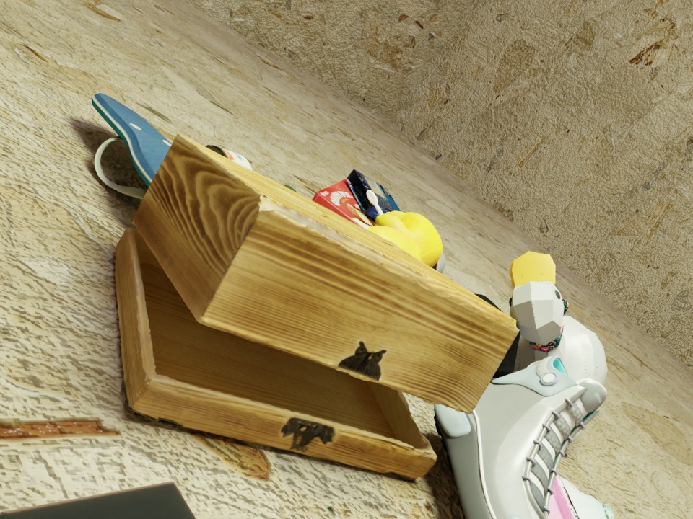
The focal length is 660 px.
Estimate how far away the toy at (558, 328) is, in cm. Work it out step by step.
Edge pixels: (514, 259), (604, 383)
True size: about 21.1 cm
Size in pixels = sqrt((604 - 514)^2 + (383 - 259)^2) = 153 px
Depth = focal length * true size / size in pixels = 660 * 21.1 / 153 = 91.0 cm
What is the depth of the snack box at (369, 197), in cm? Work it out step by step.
Edge pixels: (354, 169), (383, 214)
True size: about 9.1 cm
Size in pixels = sqrt((383 - 354)^2 + (214 - 169)^2) = 54 px
Depth = focal length * true size / size in pixels = 660 * 9.1 / 54 = 111.2 cm
